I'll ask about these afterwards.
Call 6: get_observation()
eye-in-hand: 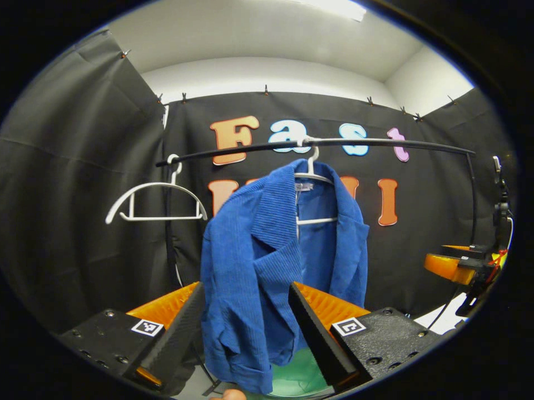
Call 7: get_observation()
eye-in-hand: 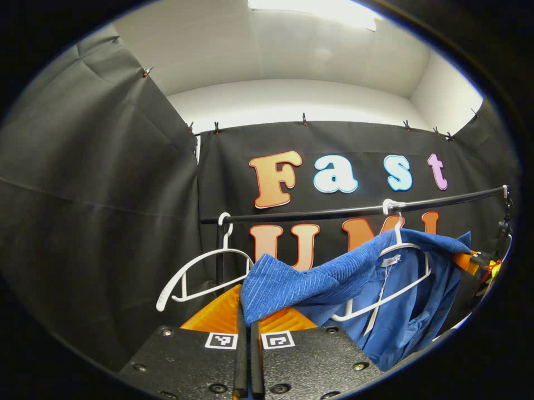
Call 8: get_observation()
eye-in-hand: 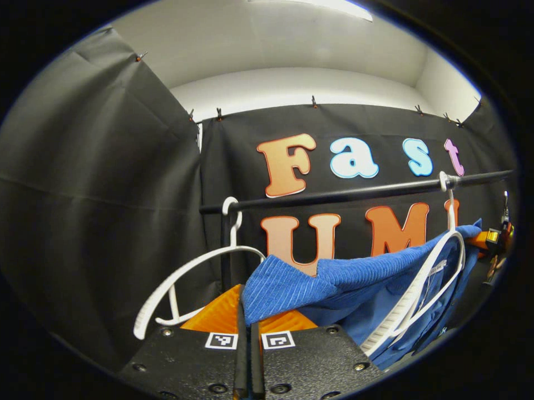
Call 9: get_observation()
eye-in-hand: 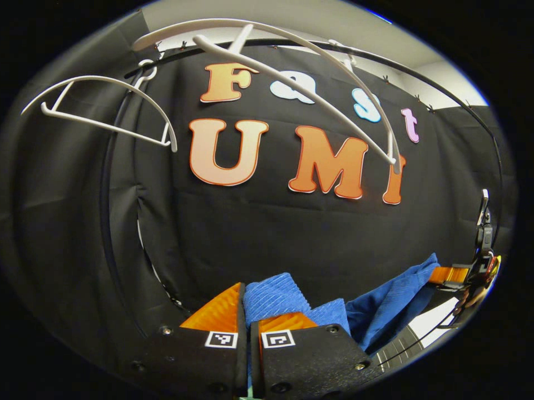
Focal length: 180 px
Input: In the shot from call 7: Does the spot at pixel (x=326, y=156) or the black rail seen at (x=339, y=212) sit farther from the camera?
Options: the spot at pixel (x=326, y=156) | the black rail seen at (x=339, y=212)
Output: the spot at pixel (x=326, y=156)
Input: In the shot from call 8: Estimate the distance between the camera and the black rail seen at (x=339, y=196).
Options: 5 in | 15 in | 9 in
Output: 9 in
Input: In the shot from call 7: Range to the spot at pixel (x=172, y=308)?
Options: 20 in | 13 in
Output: 20 in
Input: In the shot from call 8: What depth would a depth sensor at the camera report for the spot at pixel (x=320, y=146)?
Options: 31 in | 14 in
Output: 31 in
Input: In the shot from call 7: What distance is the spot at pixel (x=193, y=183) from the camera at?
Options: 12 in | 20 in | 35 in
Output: 35 in
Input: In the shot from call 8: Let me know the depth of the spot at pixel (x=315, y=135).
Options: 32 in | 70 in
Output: 32 in
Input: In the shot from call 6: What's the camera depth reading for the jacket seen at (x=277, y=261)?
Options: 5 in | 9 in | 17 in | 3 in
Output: 9 in
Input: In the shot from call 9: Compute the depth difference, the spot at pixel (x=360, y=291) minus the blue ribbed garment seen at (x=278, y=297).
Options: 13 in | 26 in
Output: 26 in
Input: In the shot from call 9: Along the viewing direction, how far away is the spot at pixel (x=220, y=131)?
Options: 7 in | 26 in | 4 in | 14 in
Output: 26 in
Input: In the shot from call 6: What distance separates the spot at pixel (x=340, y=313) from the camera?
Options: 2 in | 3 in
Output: 3 in
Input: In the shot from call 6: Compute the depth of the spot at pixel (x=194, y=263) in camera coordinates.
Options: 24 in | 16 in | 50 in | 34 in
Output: 34 in
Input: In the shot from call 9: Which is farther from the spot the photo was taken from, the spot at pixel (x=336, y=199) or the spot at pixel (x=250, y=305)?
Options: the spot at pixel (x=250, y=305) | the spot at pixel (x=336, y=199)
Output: the spot at pixel (x=336, y=199)
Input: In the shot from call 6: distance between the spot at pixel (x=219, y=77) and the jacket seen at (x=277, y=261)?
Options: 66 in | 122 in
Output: 66 in
